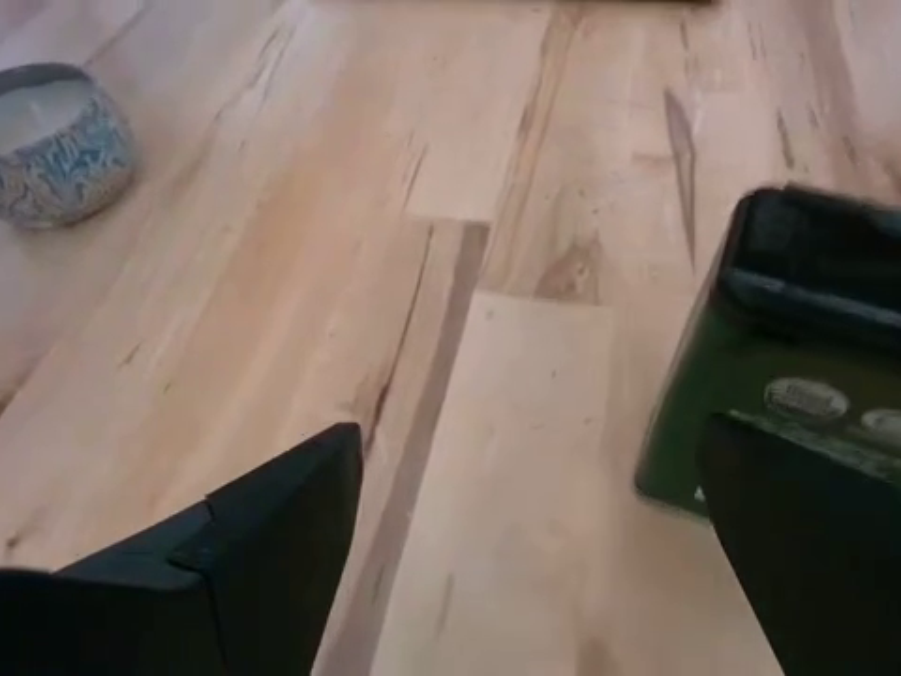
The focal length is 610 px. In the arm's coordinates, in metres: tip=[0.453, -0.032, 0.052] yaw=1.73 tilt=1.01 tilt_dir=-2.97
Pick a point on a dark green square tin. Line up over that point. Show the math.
Dark green square tin: pixel (862, 357)
Going straight down, the gripper lands at: (519, 552)
Offset right in the picture ≈ 0.051 m
Offset up in the picture ≈ 0.003 m
Picture right, in the arm's axes = (cos(yaw), sin(yaw)) = (cos(1.73), sin(1.73)) = (-0.159, 0.987)
Picture up, in the arm's axes = (-sin(yaw), cos(yaw)) = (-0.987, -0.159)
Move = offset right · picture right + offset up · picture up = 0.051 · (-0.159, 0.987) + 0.003 · (-0.987, -0.159) = (-0.011, 0.050) m
Target = tip + move = (0.453, -0.032) + (-0.011, 0.050) = (0.442, 0.018) m
Length of the move = √((-0.011)² + 0.050²) = 0.051 m
Lined up before moving (within 0.02 m)? 0.051 ≥ 0.02, so no
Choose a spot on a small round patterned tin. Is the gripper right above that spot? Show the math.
Small round patterned tin: pixel (32, 139)
Going straight down, the gripper lands at: (519, 552)
Offset right in the picture ≈ -0.160 m
Offset up in the picture ≈ 0.126 m
Picture right, in the arm's axes = (cos(yaw), sin(yaw)) = (cos(1.73), sin(1.73)) = (-0.159, 0.987)
Picture up, in the arm's axes = (-sin(yaw), cos(yaw)) = (-0.987, -0.159)
Move = offset right · picture right + offset up · picture up = -0.160 · (-0.159, 0.987) + 0.126 · (-0.987, -0.159) = (-0.099, -0.178) m
Target = tip + move = (0.453, -0.032) + (-0.099, -0.178) = (0.354, -0.210) m
Length of the move = √((-0.099)² + (-0.178)²) = 0.204 m
Lined up (within 0.02 m)? 0.204 ≥ 0.02, so no
